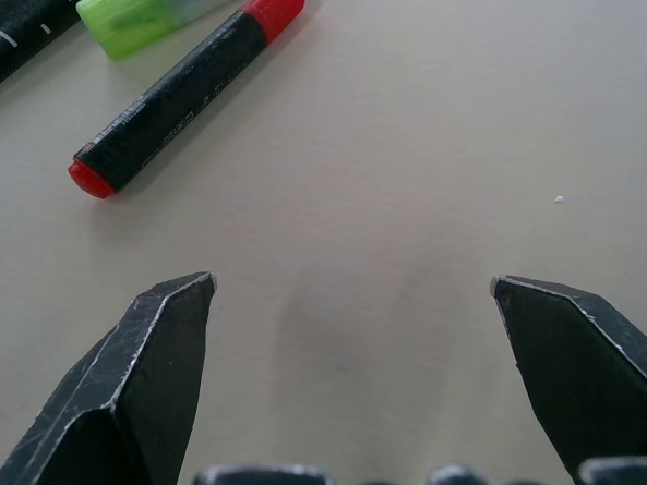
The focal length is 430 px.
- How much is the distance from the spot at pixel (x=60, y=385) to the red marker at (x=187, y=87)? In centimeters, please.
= 12.0
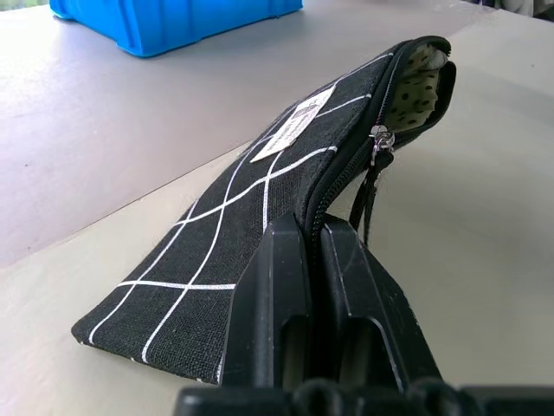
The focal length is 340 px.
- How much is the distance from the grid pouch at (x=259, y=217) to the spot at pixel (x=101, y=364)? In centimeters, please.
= 8.7
